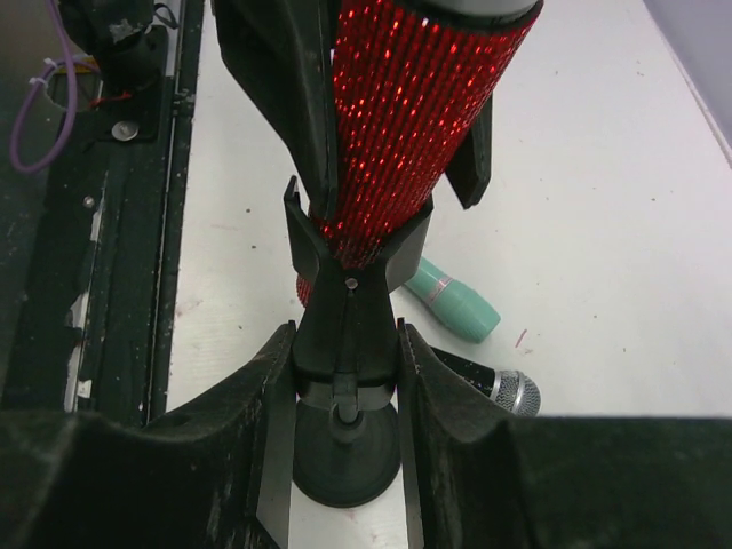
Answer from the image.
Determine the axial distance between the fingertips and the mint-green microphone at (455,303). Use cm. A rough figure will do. 18
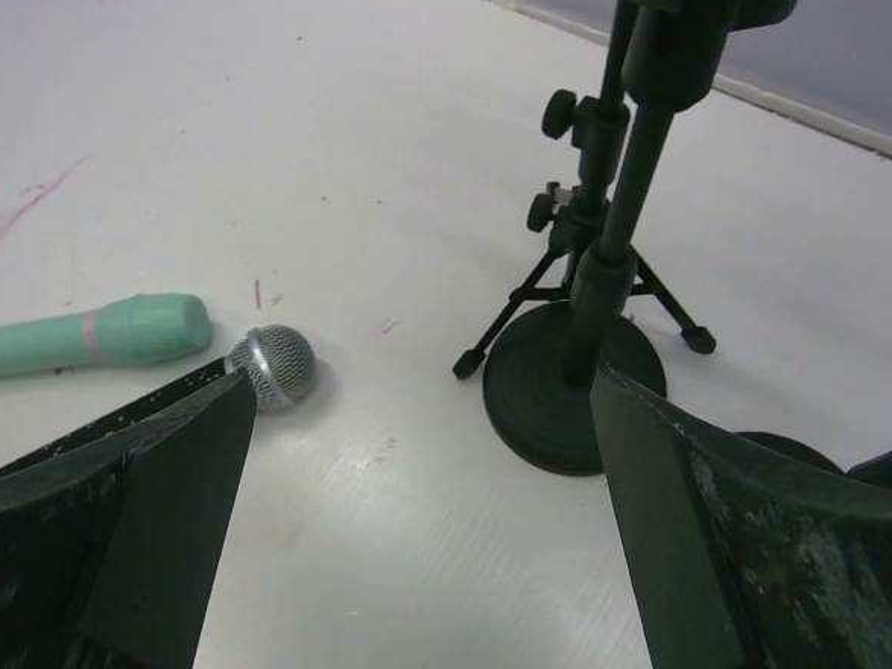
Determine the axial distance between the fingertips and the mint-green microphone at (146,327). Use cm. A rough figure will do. 15
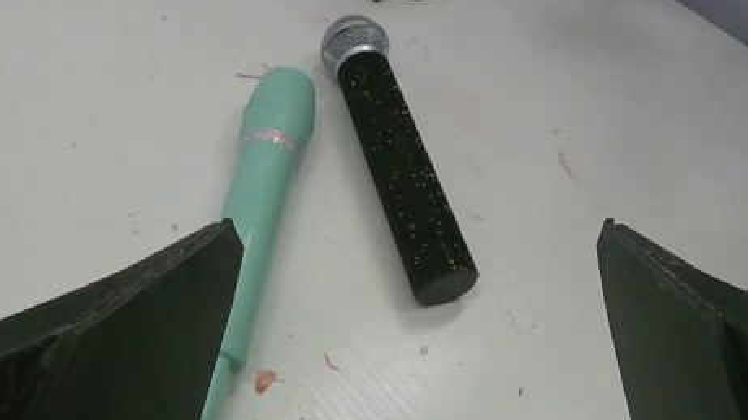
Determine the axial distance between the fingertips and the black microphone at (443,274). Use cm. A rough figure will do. 10
